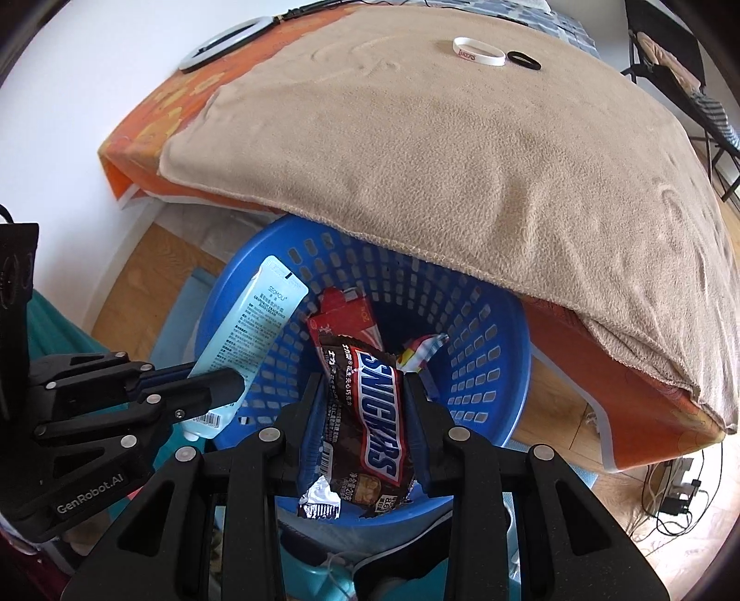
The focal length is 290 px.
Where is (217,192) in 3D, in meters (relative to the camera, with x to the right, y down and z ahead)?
(-0.119, -0.093, 0.195)

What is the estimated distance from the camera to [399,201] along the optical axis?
15.0 centimetres

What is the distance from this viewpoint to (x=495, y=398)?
7.24 inches

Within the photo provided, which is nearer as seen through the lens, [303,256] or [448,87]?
[448,87]

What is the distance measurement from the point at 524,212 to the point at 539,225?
0.44 inches

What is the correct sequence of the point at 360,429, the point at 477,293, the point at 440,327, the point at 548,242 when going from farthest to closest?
the point at 440,327 > the point at 477,293 > the point at 548,242 > the point at 360,429

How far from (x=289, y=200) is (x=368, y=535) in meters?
0.45

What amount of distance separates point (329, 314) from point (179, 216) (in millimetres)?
595

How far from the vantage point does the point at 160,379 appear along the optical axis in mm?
106

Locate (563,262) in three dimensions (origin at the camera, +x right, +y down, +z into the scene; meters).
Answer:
(0.107, -0.024, 0.125)

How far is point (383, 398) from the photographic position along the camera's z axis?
10.8 cm

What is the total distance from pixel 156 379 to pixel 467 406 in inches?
9.73

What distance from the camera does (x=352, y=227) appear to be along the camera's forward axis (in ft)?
0.52

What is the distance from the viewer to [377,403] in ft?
0.35

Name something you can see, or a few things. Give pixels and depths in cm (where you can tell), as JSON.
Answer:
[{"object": "red packet", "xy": [347, 315], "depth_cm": 34.3}, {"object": "beige blanket", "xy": [462, 138], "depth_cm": 16.0}, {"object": "orange flowered sheet", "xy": [138, 138]}, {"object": "white wristband", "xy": [478, 52]}, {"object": "round blue basket", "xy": [514, 370], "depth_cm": 16.9}, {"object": "black hair tie", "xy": [523, 60]}]

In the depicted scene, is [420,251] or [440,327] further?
[440,327]

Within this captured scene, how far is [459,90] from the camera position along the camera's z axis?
0.585 feet

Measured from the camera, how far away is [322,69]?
0.710 feet
